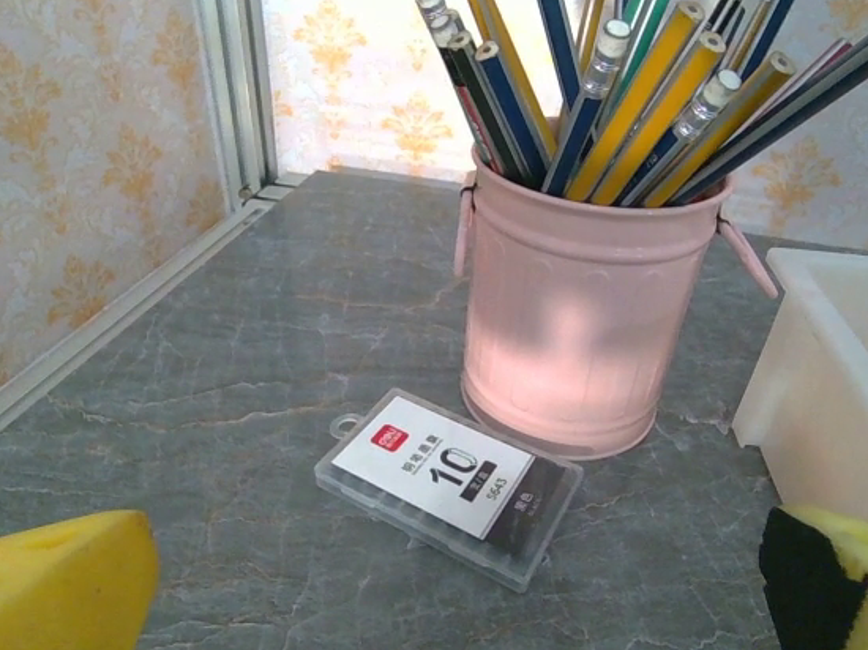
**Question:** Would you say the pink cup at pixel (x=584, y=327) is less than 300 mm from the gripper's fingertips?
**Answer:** yes

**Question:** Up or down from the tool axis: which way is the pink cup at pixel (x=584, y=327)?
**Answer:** down

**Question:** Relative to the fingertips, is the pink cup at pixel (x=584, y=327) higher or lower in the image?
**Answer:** higher

